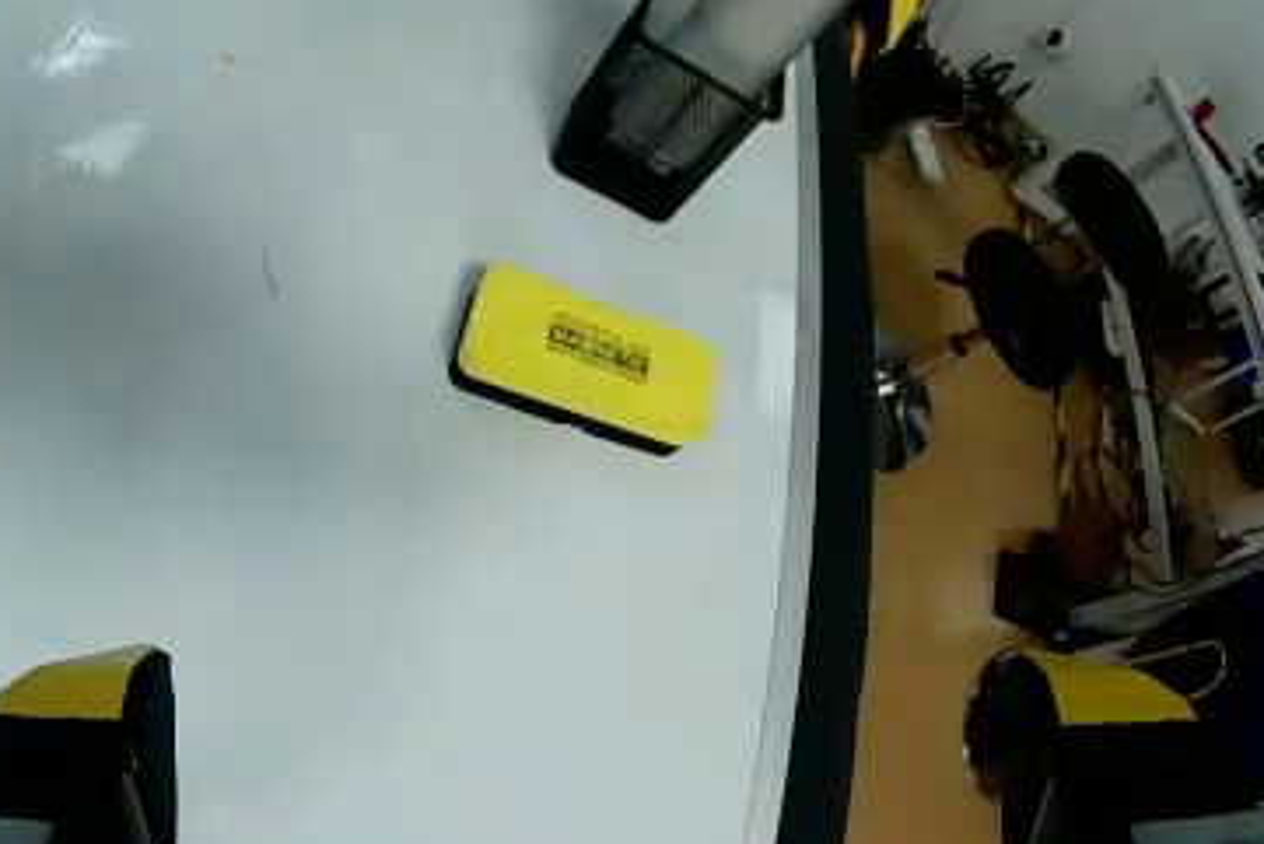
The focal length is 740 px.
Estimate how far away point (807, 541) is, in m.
0.34
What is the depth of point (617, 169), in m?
0.36
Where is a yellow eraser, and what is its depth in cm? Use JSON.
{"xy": [544, 348], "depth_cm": 29.6}
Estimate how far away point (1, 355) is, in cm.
22.3
